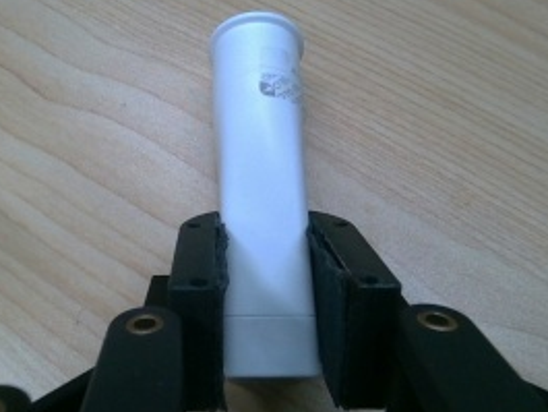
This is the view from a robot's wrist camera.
The photo places pixel (526,1) at a depth of 17 centimetres.
The photo places pixel (218,224) at a depth of 9 centimetres.
The photo places pixel (540,245) at a depth of 13 centimetres.
The photo places pixel (193,52) at a depth of 14 centimetres.
The photo places pixel (381,288) at a depth of 7 centimetres.
The photo places pixel (5,98) at a depth of 13 centimetres.
As the crow flies, pixel (526,1) to pixel (193,52) is 12 centimetres.
